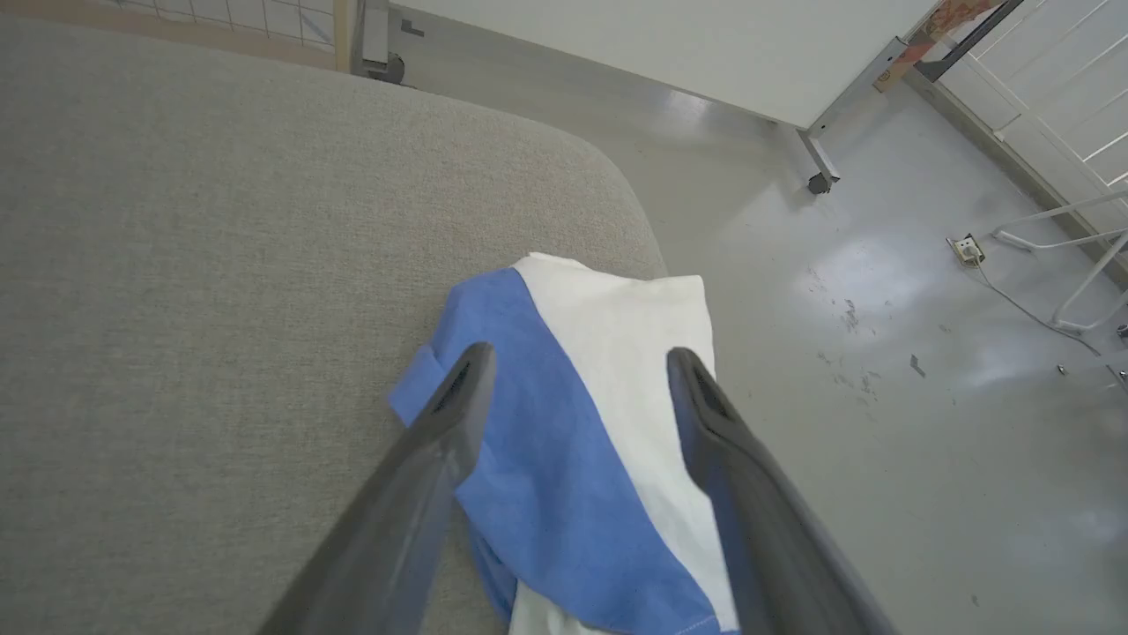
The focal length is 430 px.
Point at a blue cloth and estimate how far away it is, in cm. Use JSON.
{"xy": [566, 536], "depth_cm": 17.0}
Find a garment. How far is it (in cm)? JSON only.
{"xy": [582, 499], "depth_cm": 17.9}
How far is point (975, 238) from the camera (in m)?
1.560
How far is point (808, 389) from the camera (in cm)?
86.3
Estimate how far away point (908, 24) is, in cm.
95.5
